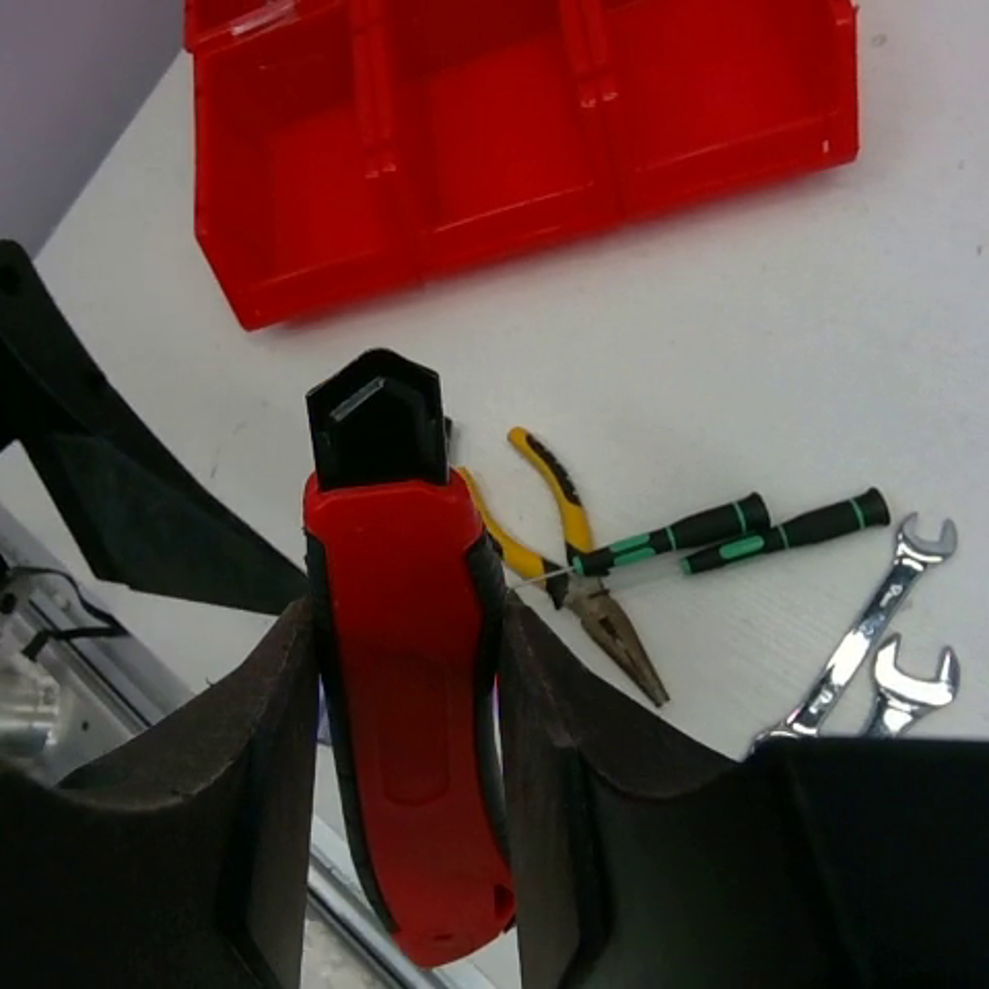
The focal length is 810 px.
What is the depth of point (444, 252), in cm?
46.9
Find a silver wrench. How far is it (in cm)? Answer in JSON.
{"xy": [905, 699], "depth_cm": 36.8}
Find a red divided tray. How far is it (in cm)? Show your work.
Pixel: (392, 145)
Endpoints: (198, 164), (831, 164)
Size in pixels = 831 - 198 = 633 px
Actual size ~ 35.7 cm
Distance from the camera = focal length * actual size / size in pixels = 810 * 35.7 / 633 = 45.7 cm
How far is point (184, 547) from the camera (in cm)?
22.2
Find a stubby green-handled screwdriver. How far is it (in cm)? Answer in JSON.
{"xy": [734, 520], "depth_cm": 39.7}
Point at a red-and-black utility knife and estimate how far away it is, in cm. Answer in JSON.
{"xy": [404, 575], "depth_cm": 12.9}
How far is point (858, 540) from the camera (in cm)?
39.1
